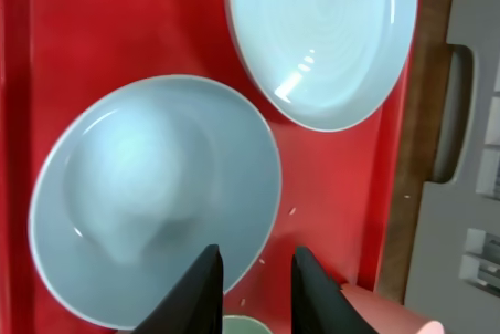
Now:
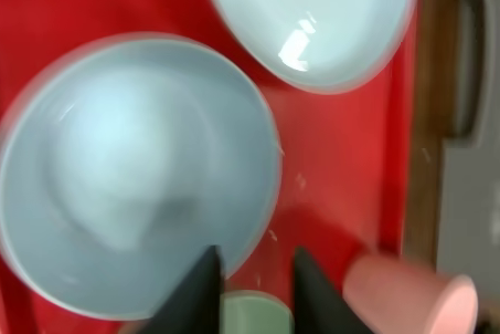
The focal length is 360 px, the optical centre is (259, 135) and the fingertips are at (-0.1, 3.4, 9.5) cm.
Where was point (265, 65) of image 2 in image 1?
[273, 103]
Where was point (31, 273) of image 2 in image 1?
[47, 274]
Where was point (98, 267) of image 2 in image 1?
[103, 277]
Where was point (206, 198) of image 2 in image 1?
[207, 218]
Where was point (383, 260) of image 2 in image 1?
[360, 290]
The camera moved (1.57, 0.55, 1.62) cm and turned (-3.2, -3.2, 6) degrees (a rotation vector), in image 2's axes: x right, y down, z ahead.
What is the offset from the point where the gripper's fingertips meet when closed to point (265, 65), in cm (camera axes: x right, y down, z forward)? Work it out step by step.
Match in image 1: (273, 103)
Lens distortion: small
Without the rotation = (273, 103) rotated by (3.2, 3.2, -6) degrees = (289, 80)
Shift in x = 289 - 265 = 24 px
Pixels from centre = 289 - 259 = 30 px
Depth = (focal length * move right - pixels from centre * move ahead) / shift = (360 * 1.57 - 30 * 1.62) / 24 = (565.2 - 48.6) / 24 = 516.6 / 24 = 21.5 cm
Right of the camera = (x - centre x) * depth / focal length = (265 - 259) * 21.5 / 360 = 0.4 cm
Down from the camera = (y - centre y) * depth / focal length = (65 - 135) * 21.5 / 360 = -4.2 cm
Offset = (right, down, depth) - fingertips = (0.4, -4.2, 21.5) - (-0.1, 3.4, 9.5) = (0.5, -7.6, 12.0) cm
Between the fingers? no
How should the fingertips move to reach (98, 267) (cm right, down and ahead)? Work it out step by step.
Match in image 1: (103, 277)
Lens distortion: small
Without the rotation = (103, 277) rotated by (3.2, 3.2, -6) degrees = (143, 265)
Shift in x = 143 - 98 = 45 px
Pixels from centre = 143 - 259 = -116 px
Depth = (focal length * move right - pixels from centre * move ahead) / shift = (360 * 1.57 - (-116) * 1.62) / 45 = (565.2 - (-187.92)) / 45 = 753.12 / 45 = 16.7 cm
Right of the camera = (x - centre x) * depth / focal length = (98 - 259) * 16.7 / 360 = -7.5 cm
Down from the camera = (y - centre y) * depth / focal length = (267 - 135) * 16.7 / 360 = 6.1 cm
Offset = (right, down, depth) - fingertips = (-7.5, 6.1, 16.7) - (-0.1, 3.4, 9.5) = (-7.4, 2.7, 7.2) cm
Between the fingers? no
